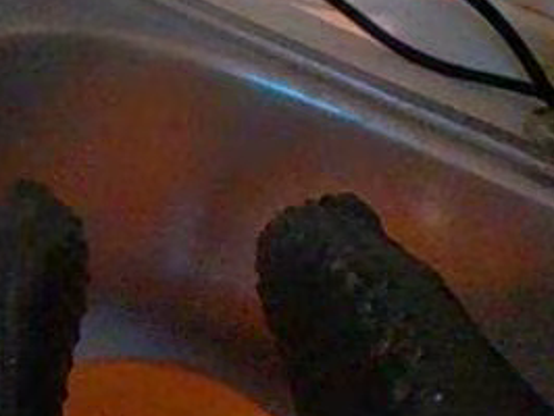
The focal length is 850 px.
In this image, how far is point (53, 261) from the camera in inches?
3.26

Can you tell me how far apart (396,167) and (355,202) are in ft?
0.767

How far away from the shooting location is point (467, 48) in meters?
0.391

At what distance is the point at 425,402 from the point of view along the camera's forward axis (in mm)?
71

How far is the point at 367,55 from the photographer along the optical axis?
38.2cm

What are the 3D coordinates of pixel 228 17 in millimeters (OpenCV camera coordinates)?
(-21, -81, 348)

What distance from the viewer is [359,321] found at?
81 millimetres

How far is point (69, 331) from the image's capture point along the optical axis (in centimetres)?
8.1

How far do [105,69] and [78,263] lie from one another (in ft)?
0.743

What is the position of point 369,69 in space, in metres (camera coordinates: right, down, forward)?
(0.039, -0.061, 0.370)

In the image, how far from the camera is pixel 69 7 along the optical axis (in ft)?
1.010

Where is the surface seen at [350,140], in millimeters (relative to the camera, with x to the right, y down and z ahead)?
(27, -27, 331)

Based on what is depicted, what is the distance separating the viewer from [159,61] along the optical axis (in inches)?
12.45

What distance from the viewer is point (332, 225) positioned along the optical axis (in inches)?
3.75

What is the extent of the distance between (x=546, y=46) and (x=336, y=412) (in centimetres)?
33.6
